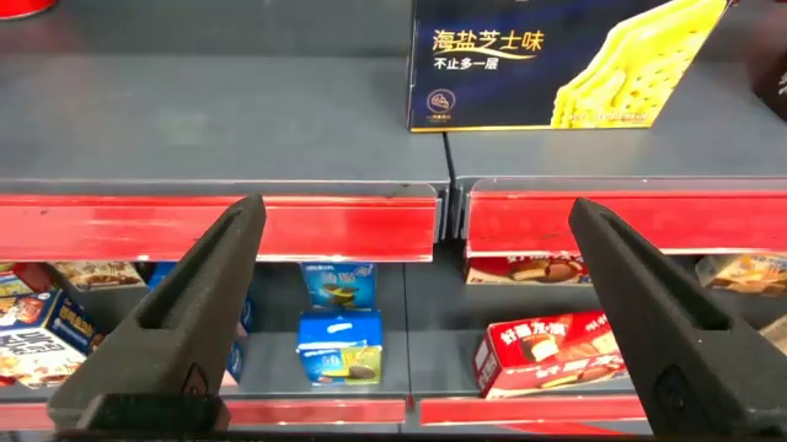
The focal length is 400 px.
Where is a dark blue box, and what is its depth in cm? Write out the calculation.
Location: (555, 62)
Edges: (410, 66), (689, 66)
Span in pixels = 689 - 410 = 279 px
Real span ≈ 16.0 cm
Depth = focal length × real span / span in pixels = 400 × 16.0 / 279 = 22.9 cm
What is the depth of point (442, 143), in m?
0.25
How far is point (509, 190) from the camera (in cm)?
22.6
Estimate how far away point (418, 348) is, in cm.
58.9
